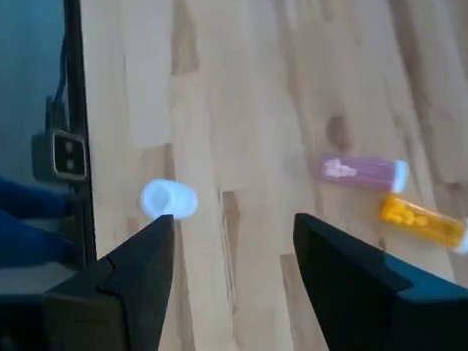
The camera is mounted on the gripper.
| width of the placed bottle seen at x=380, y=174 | 2.4 centimeters |
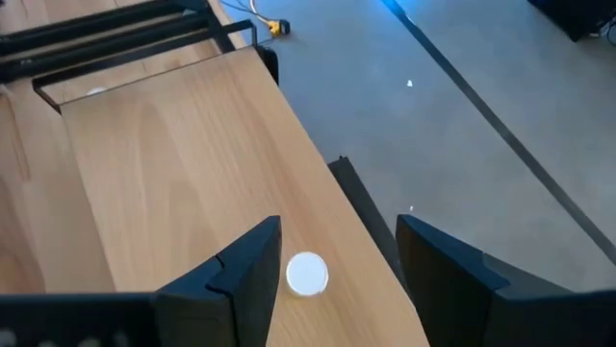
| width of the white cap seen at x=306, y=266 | 2.6 centimeters |
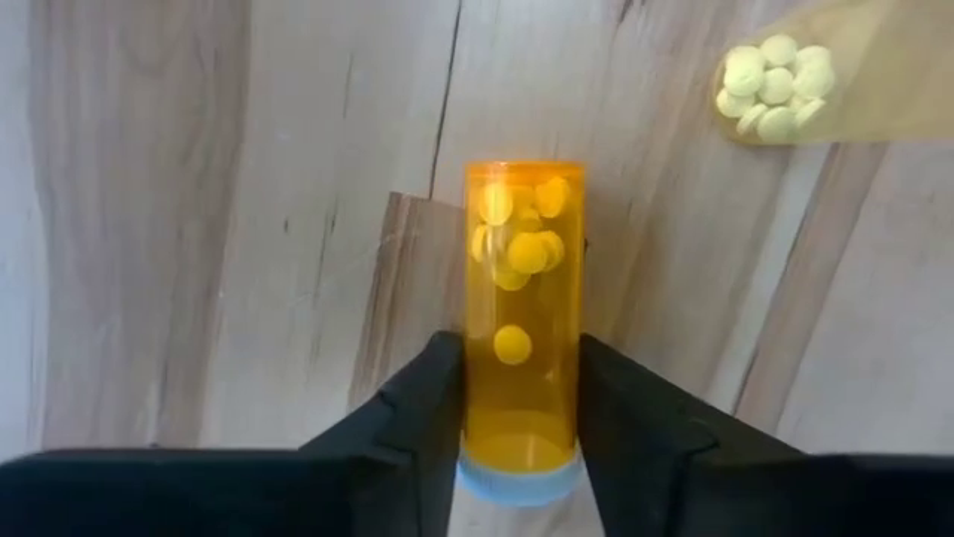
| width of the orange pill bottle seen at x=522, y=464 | 2.1 centimeters |
